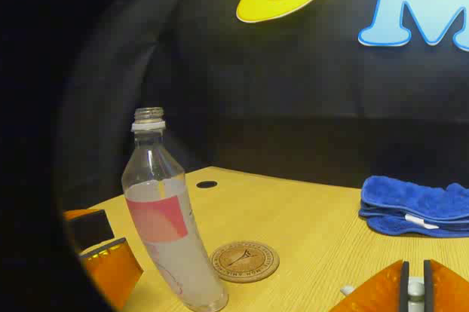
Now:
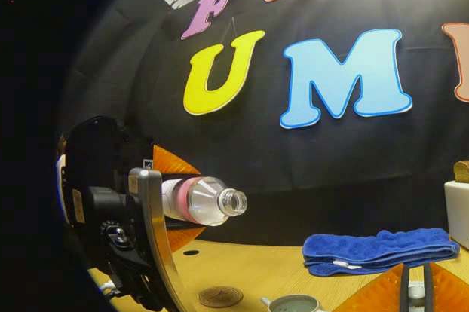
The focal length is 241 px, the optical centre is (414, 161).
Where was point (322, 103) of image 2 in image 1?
[415, 26]
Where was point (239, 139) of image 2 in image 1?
[299, 53]
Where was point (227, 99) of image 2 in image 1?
[294, 7]
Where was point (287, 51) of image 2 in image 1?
out of view
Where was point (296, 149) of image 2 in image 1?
[371, 71]
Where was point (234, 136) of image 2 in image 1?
[294, 49]
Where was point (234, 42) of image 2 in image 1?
out of view
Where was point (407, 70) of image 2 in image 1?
out of view
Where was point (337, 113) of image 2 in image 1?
[432, 39]
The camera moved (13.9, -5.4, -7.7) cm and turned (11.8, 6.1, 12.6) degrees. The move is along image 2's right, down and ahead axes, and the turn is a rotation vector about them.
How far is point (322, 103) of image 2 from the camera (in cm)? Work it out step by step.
In image 1: (415, 26)
Lens distortion: too large to triangulate
Depth by eye ~ 63.3 cm
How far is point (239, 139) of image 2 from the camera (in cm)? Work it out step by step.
In image 1: (299, 53)
Lens distortion: too large to triangulate
Depth by eye ~ 58.9 cm
